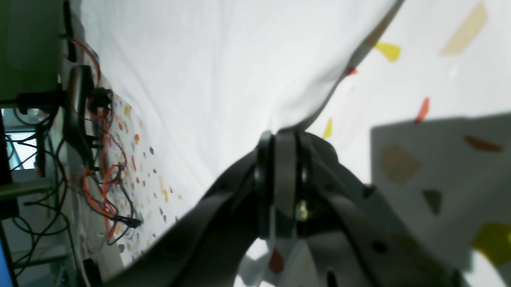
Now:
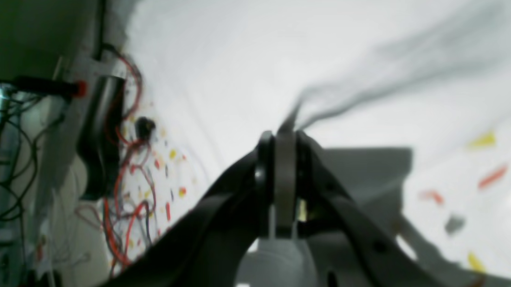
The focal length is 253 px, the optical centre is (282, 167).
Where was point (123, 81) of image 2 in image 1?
[88, 67]
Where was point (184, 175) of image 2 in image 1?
[134, 122]
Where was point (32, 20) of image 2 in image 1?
[21, 45]
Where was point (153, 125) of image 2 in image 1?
[110, 92]
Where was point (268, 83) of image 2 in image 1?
out of view
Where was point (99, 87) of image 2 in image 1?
[71, 78]
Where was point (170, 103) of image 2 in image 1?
[114, 63]
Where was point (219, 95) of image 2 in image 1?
[134, 30]
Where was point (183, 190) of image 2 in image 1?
[136, 137]
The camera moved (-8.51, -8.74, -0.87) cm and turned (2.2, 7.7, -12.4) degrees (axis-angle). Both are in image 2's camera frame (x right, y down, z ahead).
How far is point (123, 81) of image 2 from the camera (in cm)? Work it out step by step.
Same point in image 1: (88, 67)
Lens distortion: small
Without the rotation = (88, 67) rotated by (-2.2, -7.7, 12.4) degrees = (61, 20)
Disparity in x = 61 - 123 = -62 px
Pixels from centre = 61 - 282 = -221 px
Depth = (focal length × move right - pixels from centre × move ahead) / disparity = (253 × (-8.51) - (-221) × (-0.87)) / (-62) = (-2153.03 - 192.27) / (-62) = -2345.3 / (-62) = 37.8 cm
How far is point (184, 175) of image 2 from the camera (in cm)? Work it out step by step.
Same point in image 1: (134, 122)
Lens distortion: small
Without the rotation = (134, 122) rotated by (-2.2, -7.7, 12.4) degrees = (100, 91)
Disparity in x = 100 - 184 = -84 px
Pixels from centre = 100 - 282 = -182 px
Depth = (focal length × move right - pixels from centre × move ahead) / disparity = (253 × (-8.51) - (-182) × (-0.87)) / (-84) = (-2153.03 - 158.34) / (-84) = -2311.37 / (-84) = 27.5 cm
